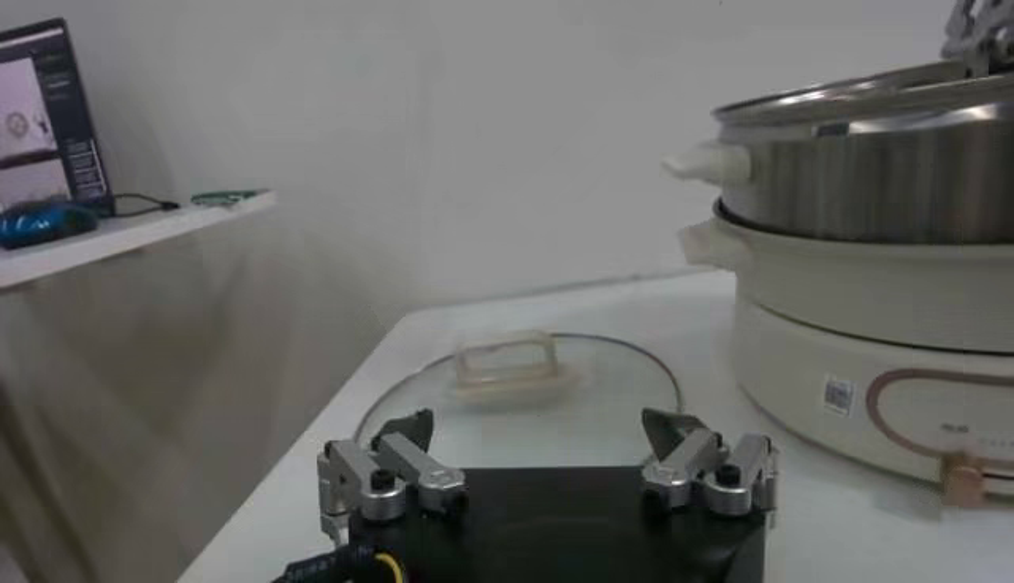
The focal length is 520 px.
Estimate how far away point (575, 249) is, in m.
0.722
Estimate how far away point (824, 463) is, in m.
0.330
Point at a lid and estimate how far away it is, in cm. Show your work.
Location: (536, 398)
Edges: (381, 400), (678, 400)
Apparent size = 678 - 381 = 297 px
True size ≈ 28.4 cm
Depth = focal length × true size / apparent size = 520 × 28.4 / 297 = 49.7 cm
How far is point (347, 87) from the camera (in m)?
0.702
